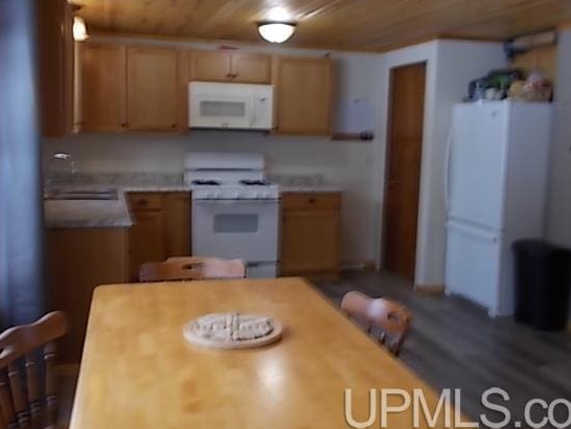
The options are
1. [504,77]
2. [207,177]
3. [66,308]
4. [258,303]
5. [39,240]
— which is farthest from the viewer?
[207,177]

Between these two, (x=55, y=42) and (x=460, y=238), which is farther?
(x=460, y=238)

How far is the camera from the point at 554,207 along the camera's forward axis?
498 cm

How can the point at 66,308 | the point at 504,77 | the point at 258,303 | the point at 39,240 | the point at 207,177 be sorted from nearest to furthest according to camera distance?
the point at 258,303, the point at 39,240, the point at 66,308, the point at 504,77, the point at 207,177

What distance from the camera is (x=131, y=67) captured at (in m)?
5.70

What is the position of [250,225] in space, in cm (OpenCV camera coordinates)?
(-31, 10, 576)

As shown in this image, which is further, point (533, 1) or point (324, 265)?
point (324, 265)

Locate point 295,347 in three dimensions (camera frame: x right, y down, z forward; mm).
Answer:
(30, 396, 1932)

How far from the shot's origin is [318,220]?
239 inches

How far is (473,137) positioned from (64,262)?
10.9ft

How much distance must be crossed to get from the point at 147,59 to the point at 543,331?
3.95 m

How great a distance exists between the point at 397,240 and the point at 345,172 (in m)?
0.87

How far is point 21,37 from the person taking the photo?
2772mm

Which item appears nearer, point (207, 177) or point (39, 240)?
point (39, 240)

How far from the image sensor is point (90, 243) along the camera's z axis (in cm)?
370

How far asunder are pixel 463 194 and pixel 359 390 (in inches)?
159

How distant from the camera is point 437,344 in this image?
14.5ft

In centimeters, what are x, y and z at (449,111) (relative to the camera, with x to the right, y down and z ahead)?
(142, -89, 560)

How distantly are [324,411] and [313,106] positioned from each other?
489cm

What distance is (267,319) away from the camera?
2118 millimetres

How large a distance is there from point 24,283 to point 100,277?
83 cm

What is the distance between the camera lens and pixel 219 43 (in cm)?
611

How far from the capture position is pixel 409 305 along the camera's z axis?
213 inches
